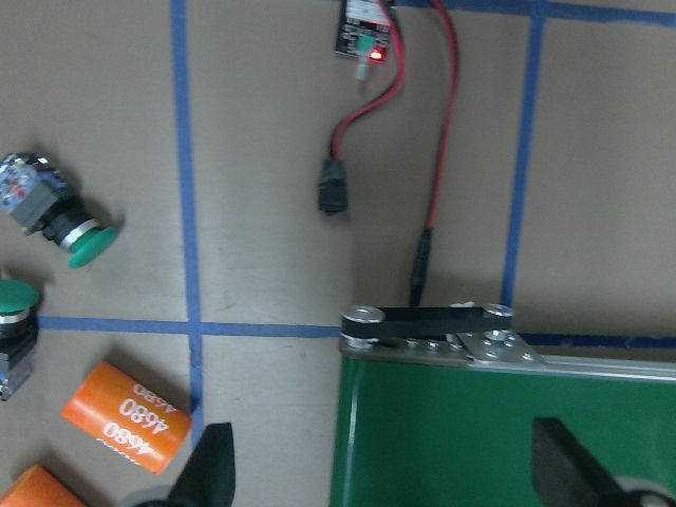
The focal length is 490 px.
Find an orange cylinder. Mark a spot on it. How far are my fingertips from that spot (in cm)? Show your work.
Where the fingertips would meet: at (378, 431), depth ~ 16.0 cm
Orange cylinder: at (111, 407), depth ~ 34.3 cm
Ahead = object depth - fingertip depth = 34.3 - 16.0 = 18.3 cm
Right of the fingertips ~ -17.3 cm
Down from the fingertips ~ 4.9 cm
Total distance = sqrt(ahead**2 + right**2 + down**2) = sqrt(18.3**2 + (-17.3)**2 + 4.9**2) = 25.7 cm
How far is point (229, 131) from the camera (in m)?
0.340
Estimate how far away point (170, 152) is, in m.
0.341
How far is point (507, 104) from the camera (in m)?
0.346
